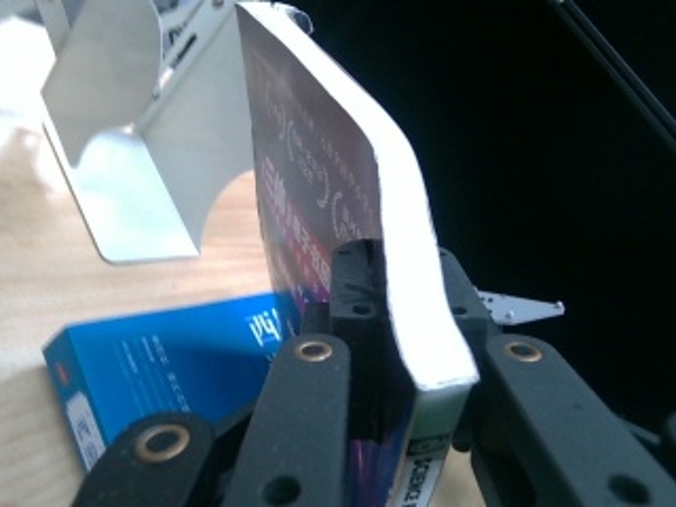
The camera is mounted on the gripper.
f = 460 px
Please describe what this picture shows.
A black robotic gripper holds a paperback book upright above a light wooden surface, with a blue box-like object or book lying beside it and a silver metal stand behind.
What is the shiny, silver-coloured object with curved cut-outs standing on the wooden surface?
It appears to be a metal bookend.
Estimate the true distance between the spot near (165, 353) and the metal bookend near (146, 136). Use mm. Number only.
239
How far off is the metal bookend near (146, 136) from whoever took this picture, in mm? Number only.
422
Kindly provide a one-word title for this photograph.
Grasp
